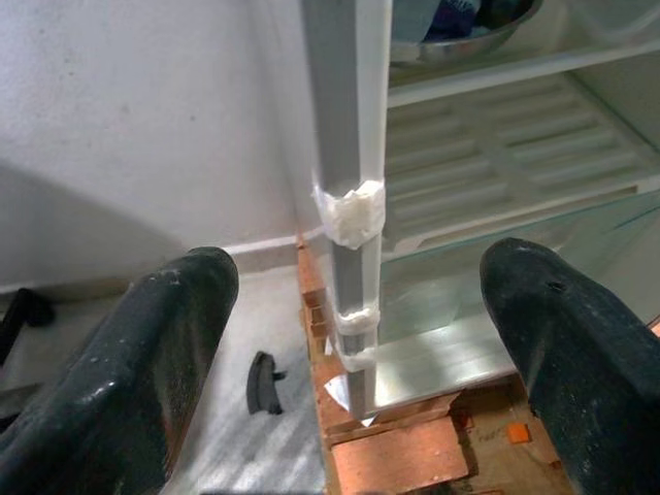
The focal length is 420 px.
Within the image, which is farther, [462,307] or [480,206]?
[462,307]

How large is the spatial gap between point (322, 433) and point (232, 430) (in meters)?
0.218

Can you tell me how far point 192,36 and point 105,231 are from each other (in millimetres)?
445

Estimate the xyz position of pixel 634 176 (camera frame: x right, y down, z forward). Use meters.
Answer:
(0.301, -0.070, 0.411)

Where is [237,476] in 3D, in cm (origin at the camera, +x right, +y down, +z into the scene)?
(-17.2, 41.1, 73.5)

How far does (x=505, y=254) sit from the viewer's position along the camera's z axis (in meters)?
0.091

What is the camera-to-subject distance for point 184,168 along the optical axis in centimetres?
73.0

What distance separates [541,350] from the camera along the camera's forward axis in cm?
7.6

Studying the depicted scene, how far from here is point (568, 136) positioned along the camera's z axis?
44.4 cm

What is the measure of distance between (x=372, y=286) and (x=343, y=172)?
111 millimetres

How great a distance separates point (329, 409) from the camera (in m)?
0.611

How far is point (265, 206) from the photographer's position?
84.0 centimetres

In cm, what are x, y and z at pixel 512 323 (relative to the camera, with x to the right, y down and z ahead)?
(3.7, 1.6, 8.7)

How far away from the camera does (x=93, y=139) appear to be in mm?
655

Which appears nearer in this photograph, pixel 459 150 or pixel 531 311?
pixel 531 311

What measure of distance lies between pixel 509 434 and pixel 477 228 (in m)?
0.509

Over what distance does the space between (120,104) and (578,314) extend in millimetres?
696

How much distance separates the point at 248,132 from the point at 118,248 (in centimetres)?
39.4

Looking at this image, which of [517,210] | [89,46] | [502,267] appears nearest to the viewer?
[502,267]

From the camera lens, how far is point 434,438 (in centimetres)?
68.1

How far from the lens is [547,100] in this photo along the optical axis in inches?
18.80

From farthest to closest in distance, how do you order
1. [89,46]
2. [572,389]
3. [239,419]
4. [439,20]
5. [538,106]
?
[239,419] > [89,46] > [538,106] > [439,20] > [572,389]

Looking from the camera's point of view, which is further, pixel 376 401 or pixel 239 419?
pixel 239 419
